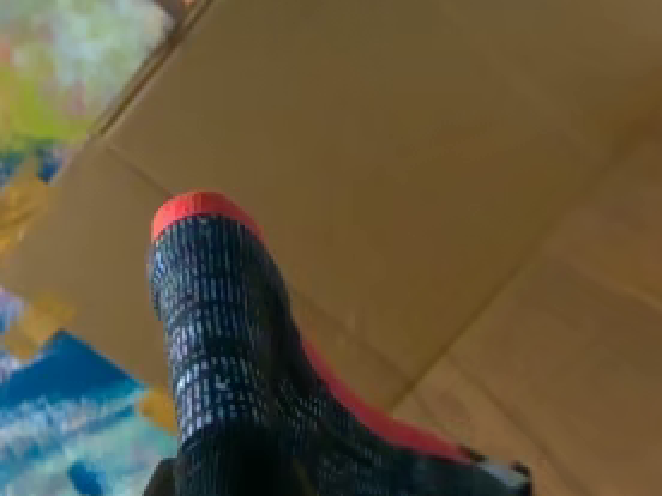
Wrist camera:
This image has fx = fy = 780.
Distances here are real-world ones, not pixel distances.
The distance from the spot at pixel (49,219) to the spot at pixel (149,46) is 24.0 cm.
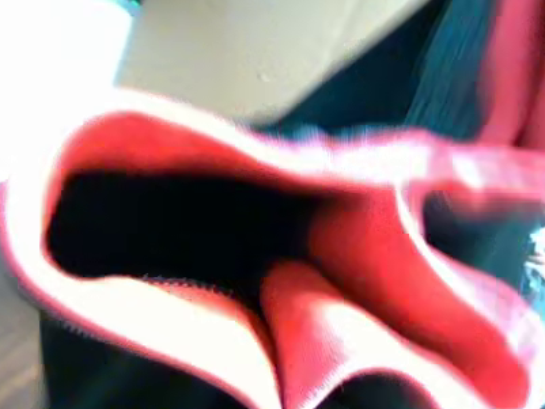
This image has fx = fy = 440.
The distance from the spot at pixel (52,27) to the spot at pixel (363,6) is 56.5 cm.
